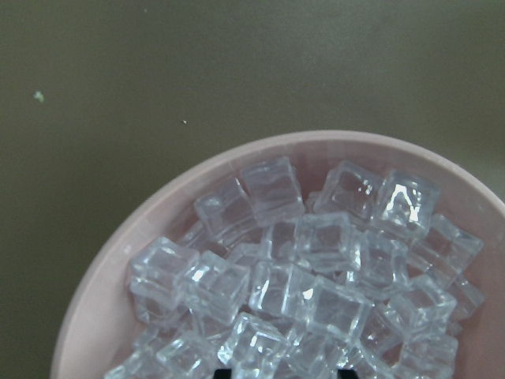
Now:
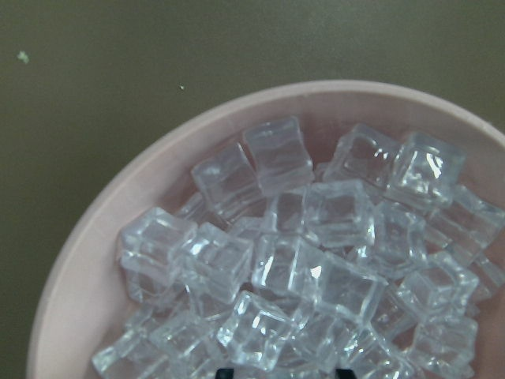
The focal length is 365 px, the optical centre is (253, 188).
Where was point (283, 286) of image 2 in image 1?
[277, 309]
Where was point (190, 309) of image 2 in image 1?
[193, 329]
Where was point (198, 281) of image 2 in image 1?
[200, 304]
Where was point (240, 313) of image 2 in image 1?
[239, 332]
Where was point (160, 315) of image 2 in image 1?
[165, 335]
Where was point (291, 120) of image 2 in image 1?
[284, 159]
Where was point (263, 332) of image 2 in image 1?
[260, 351]
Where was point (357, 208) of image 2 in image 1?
[343, 238]
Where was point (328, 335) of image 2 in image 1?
[320, 352]
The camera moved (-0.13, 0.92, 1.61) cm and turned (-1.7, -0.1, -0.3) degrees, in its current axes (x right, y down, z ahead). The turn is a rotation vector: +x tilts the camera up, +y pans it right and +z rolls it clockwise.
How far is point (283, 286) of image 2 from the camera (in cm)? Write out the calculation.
Match in image 1: (277, 309)
Lens distortion: small
Without the rotation = (277, 309) rotated by (1.7, 0.1, 0.3) degrees = (277, 297)
Shift in y = 297 - 286 = 11 px
Pixels from centre = 297 - 188 = 109 px
Depth = (focal length * move down - pixels from centre * move ahead) / shift = (365 * 0.92 - 109 * 1.61) / 11 = (335.8 - 175.49) / 11 = 160.31 / 11 = 14.6 cm
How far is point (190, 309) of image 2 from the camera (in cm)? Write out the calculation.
Match in image 1: (193, 329)
Lens distortion: small
Without the rotation = (193, 329) rotated by (1.7, 0.1, 0.3) degrees = (194, 316)
Shift in y = 316 - 309 = 7 px, too small to triangulate
Depth by eye ~ 15.6 cm
